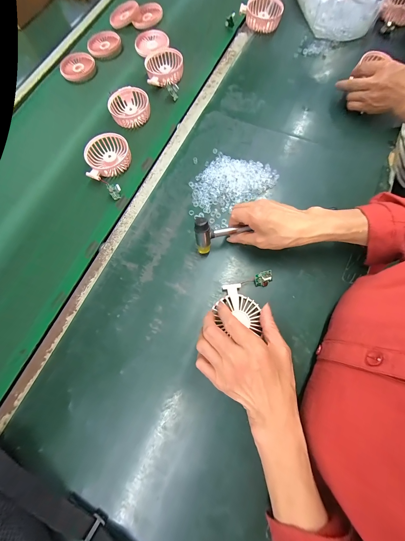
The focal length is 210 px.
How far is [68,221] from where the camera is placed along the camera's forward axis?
54.7 cm

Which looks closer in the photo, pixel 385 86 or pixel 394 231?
pixel 394 231

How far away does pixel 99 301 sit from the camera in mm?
359

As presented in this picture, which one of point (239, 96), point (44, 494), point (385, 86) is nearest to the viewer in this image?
point (44, 494)

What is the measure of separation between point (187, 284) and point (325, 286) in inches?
9.11

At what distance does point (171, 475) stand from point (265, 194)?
46.6 centimetres

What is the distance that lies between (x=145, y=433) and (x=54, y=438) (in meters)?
0.129

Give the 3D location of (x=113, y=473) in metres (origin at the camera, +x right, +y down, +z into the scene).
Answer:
(-0.122, 0.278, 0.291)

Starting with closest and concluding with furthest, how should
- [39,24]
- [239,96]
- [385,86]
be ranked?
[385,86]
[239,96]
[39,24]

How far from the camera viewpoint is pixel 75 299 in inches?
14.43

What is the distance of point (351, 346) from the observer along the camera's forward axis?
0.243m

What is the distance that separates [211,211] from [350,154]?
305 mm

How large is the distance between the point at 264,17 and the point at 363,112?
36.0 cm

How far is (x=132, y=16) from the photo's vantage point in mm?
579

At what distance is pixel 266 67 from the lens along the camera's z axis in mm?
507

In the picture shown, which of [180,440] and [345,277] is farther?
[345,277]

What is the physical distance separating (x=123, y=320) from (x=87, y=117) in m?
0.505

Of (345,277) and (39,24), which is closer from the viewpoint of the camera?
(345,277)

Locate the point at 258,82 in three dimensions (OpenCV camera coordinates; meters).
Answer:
(0.128, -0.431, 0.487)

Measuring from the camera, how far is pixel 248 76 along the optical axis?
494 millimetres

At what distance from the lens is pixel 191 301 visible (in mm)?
357

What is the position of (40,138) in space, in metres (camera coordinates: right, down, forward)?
(-0.383, -0.311, 0.501)

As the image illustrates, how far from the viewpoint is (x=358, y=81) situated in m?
0.413
